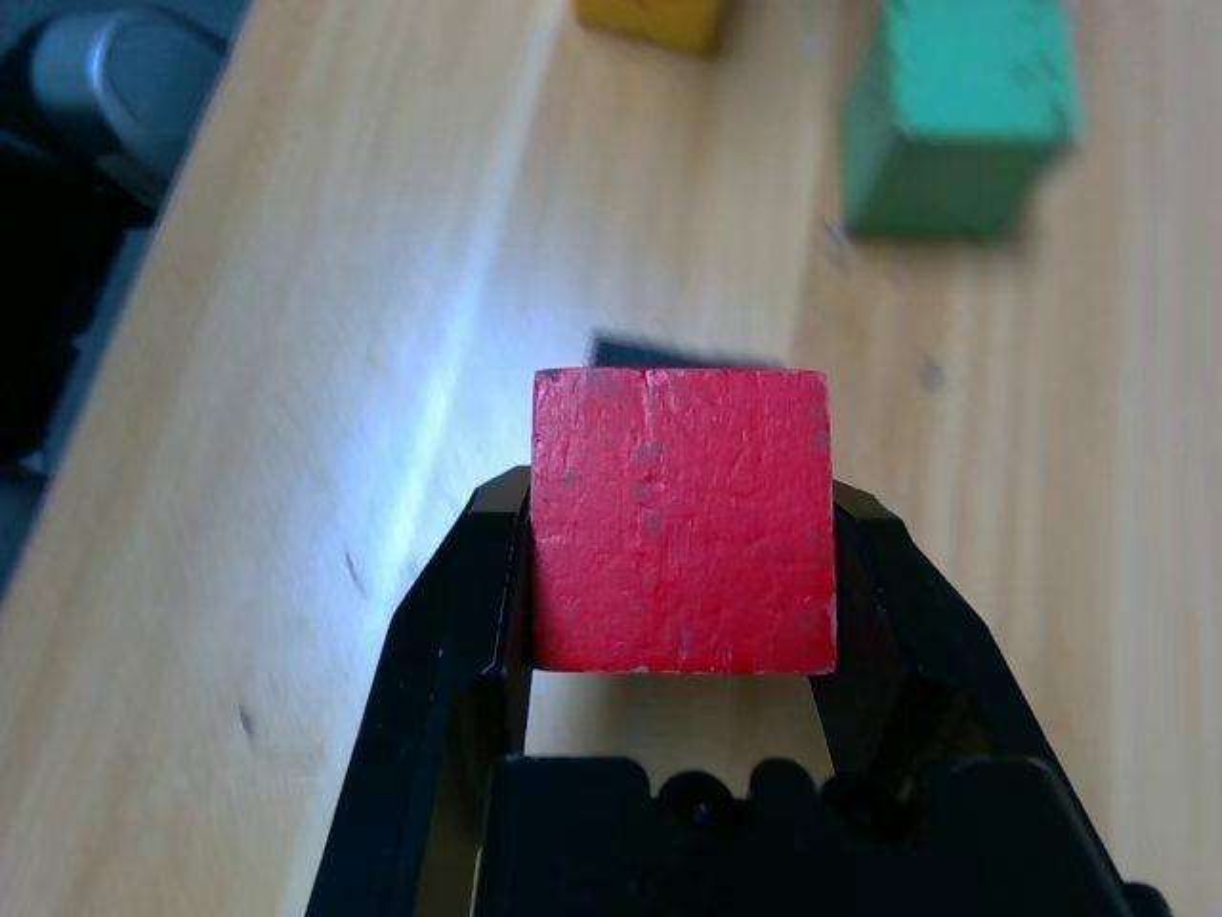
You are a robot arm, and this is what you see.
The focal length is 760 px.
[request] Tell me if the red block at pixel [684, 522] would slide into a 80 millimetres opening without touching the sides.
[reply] Yes
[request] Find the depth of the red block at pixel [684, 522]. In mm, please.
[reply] The depth of the red block at pixel [684, 522] is 104 millimetres.
